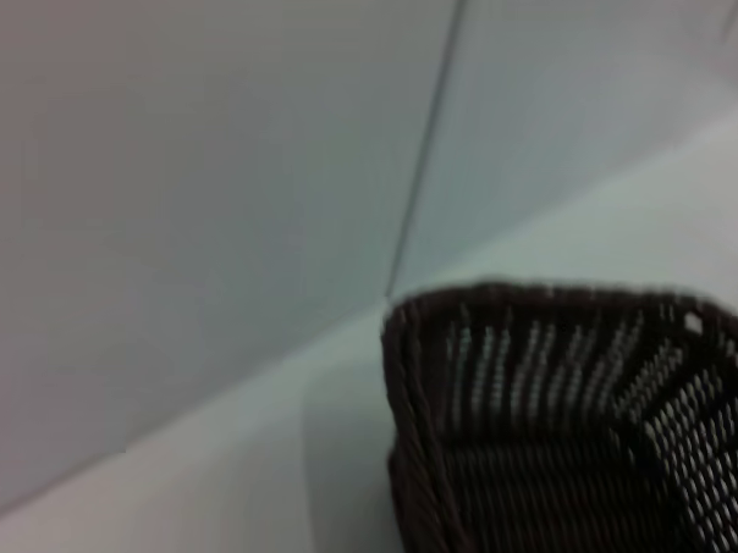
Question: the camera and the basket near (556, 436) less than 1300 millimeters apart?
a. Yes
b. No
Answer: a

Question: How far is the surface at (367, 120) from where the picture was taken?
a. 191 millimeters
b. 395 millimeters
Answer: b

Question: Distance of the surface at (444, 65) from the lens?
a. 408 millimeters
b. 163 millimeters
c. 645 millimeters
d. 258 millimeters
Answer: a

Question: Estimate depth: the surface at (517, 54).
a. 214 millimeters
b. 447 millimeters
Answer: b

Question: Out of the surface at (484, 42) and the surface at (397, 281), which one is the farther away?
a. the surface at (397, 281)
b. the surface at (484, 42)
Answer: a

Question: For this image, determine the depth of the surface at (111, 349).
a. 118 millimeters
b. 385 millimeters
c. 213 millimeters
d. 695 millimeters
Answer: b

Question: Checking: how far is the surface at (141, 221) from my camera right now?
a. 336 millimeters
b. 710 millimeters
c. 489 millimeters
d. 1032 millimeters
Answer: a

